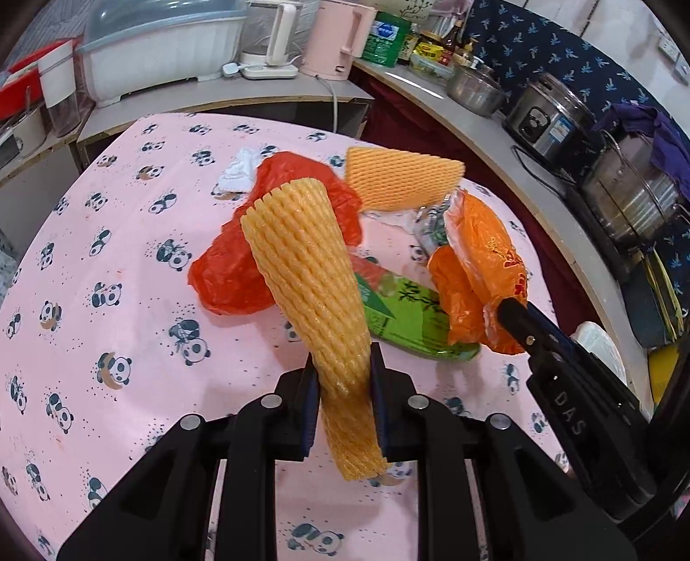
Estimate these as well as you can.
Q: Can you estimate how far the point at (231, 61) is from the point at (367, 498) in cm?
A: 80.3
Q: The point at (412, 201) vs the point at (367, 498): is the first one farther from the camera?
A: yes
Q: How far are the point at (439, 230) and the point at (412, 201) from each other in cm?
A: 4.2
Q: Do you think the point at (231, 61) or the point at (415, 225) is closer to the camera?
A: point at (415, 225)
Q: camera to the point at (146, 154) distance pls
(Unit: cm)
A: 25.9
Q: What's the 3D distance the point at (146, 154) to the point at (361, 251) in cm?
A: 31.2
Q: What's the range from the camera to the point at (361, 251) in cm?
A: 25.7
